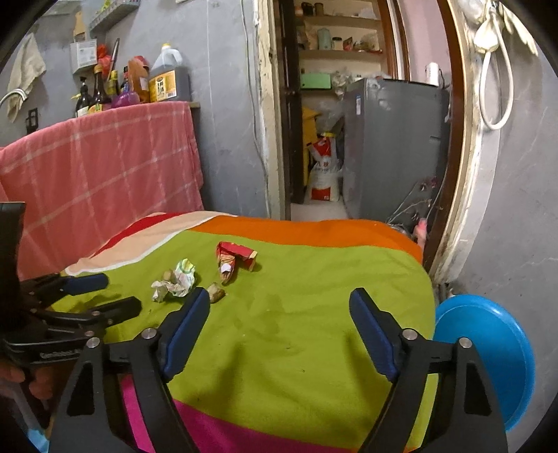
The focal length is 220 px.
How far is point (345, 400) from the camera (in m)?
0.10
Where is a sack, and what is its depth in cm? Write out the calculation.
Pixel: (324, 173)
Edge pixels: (311, 169), (338, 169)
Span in the image = 338 - 311 = 27 px
Physical span ≈ 19.6 cm
Distance from the camera = focal length × physical span / span in the image = 220 × 19.6 / 27 = 159.7 cm
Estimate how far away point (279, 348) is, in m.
0.15
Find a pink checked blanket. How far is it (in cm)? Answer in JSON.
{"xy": [111, 166], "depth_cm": 30.8}
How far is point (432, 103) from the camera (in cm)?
67.5
